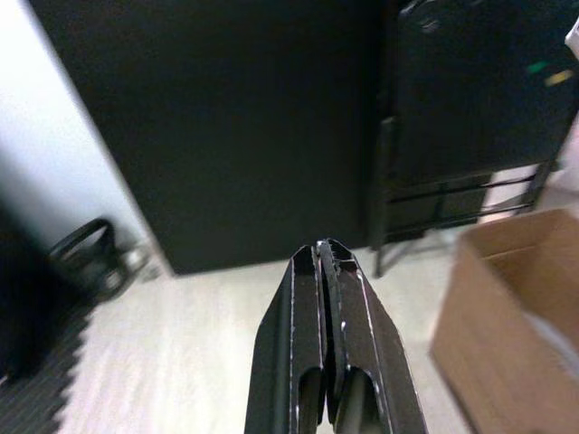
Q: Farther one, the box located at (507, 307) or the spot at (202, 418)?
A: The spot at (202, 418).
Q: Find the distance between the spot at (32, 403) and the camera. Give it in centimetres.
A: 89.0 cm.
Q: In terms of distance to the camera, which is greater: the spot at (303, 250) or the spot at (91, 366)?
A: The spot at (91, 366).
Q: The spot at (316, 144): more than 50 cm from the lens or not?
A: Yes.
